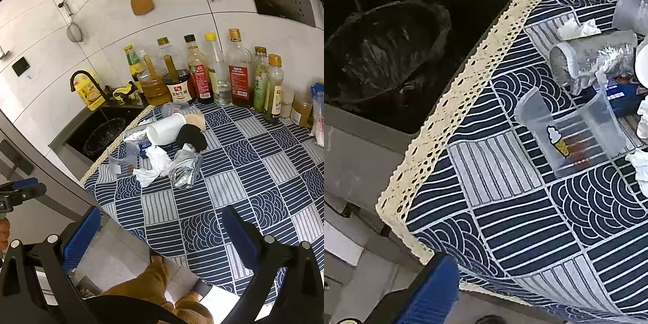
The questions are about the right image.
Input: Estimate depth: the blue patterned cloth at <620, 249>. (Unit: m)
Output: ~0.285 m
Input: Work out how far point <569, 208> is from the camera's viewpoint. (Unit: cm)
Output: ~31.5 cm
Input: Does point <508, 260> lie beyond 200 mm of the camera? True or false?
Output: true
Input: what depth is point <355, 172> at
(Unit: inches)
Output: ~14.4 in
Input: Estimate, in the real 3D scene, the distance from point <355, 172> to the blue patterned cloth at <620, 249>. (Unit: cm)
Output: ~27.7 cm
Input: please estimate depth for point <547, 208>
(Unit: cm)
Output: ~31.8 cm
